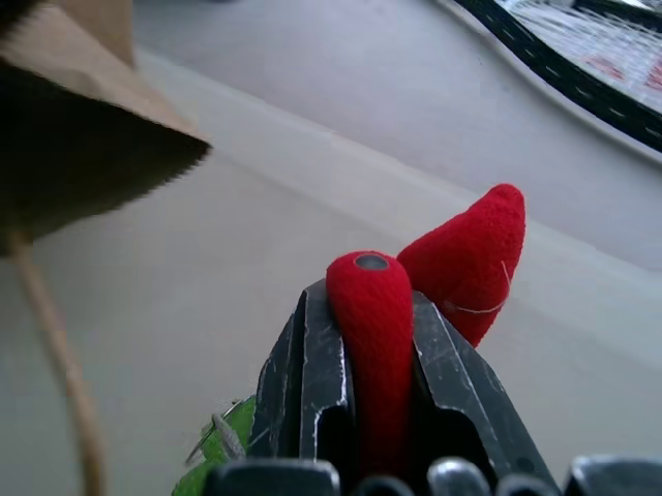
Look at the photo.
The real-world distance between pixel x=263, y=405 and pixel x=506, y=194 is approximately seventy-four millimetres.
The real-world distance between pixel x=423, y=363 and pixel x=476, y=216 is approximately forty-five millimetres.
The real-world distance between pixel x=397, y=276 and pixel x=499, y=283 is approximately thirty-one millimetres.
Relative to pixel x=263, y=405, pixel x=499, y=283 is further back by thirty-one millimetres.
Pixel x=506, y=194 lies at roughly ninety-eight millimetres from the camera.
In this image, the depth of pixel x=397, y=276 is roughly seventy-four millimetres.
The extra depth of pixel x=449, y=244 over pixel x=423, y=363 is thirty-one millimetres.
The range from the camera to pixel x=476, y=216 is ninety-four millimetres.
